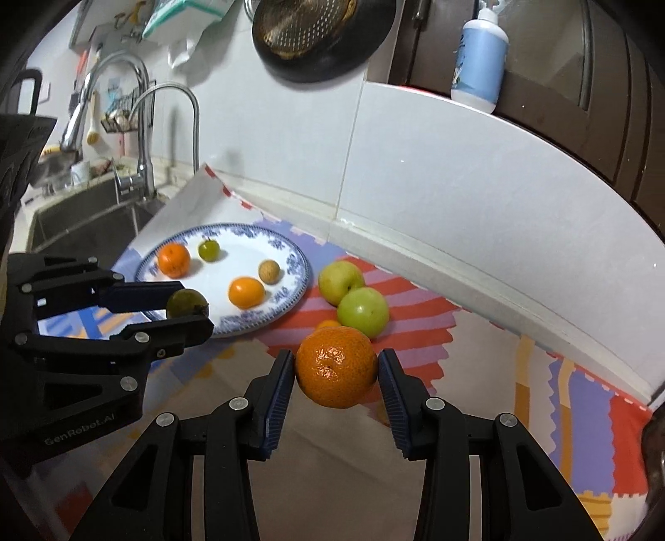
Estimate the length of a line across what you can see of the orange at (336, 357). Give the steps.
True size ≈ 3.8 cm
Opposite edges: (336, 326), (336, 408)
Size in pixels = 408 - 326 = 82 px
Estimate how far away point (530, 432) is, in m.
0.177
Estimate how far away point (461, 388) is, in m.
0.219
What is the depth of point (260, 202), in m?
0.407
